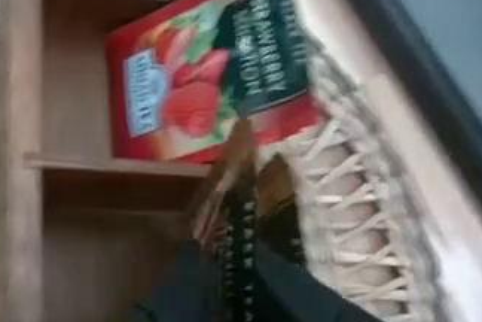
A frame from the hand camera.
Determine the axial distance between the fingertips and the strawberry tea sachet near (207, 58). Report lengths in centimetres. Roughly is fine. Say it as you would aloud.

seven centimetres

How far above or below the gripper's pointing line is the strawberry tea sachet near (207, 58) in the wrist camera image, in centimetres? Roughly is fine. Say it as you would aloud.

up: four centimetres

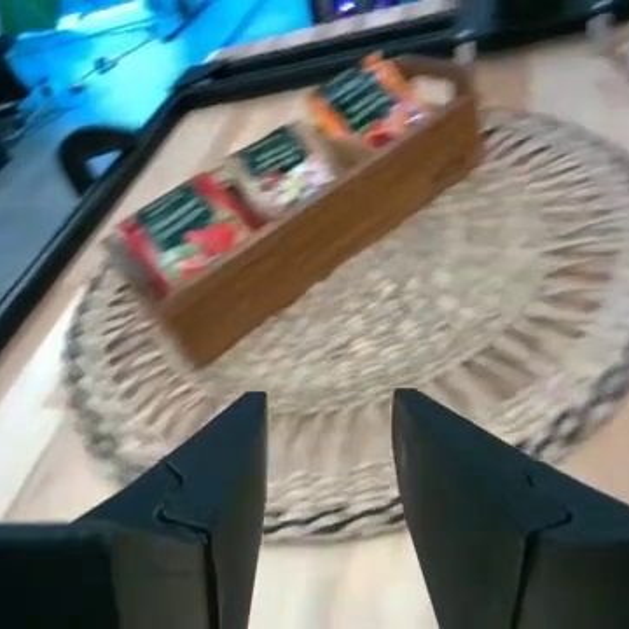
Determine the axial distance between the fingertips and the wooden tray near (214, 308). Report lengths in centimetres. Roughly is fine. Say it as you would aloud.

twenty centimetres

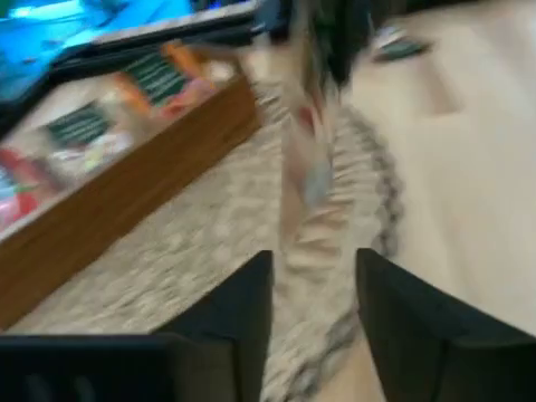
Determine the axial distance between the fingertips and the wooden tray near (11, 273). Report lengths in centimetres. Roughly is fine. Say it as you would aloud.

nine centimetres

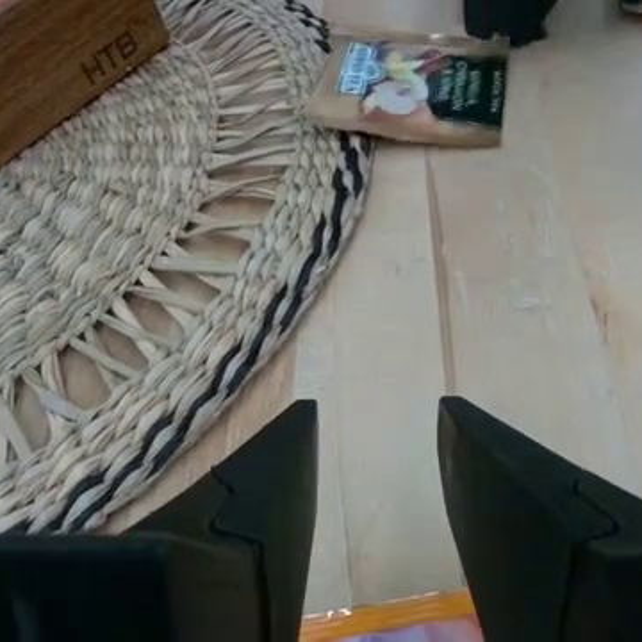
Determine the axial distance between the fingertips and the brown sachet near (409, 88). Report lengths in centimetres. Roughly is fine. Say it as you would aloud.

sixteen centimetres

